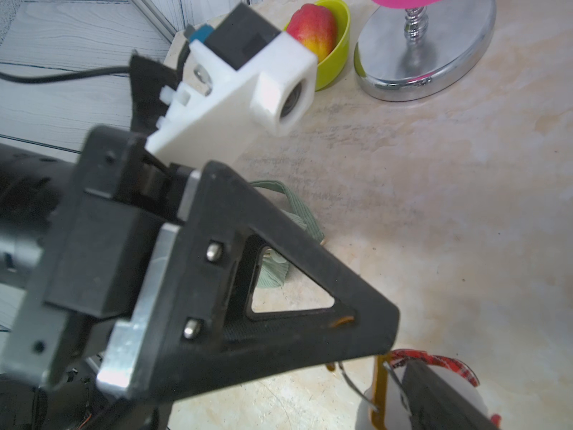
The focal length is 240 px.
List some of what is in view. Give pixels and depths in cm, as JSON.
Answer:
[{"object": "red-and-yellow fruit", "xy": [311, 29], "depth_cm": 30.2}]

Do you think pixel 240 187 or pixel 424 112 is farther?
pixel 424 112

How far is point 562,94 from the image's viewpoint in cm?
21.4

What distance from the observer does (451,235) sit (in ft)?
0.726

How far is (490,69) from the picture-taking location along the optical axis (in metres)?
0.249

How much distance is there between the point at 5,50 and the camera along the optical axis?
44.0 cm

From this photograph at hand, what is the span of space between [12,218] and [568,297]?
1.044 feet

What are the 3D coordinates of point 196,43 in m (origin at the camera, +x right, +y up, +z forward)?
(-0.038, 0.066, 0.104)

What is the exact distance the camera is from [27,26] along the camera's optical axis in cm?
45.4

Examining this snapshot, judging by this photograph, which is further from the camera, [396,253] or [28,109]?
[28,109]

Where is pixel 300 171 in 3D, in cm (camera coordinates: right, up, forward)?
(1.8, 5.3, 32.3)

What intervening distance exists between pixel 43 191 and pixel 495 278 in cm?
28.6

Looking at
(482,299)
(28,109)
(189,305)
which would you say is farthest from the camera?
(28,109)

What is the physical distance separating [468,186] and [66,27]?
732 mm

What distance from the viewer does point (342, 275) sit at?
7.7 centimetres

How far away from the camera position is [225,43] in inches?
4.02

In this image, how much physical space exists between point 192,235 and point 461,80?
318 millimetres

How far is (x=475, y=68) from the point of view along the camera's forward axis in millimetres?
256
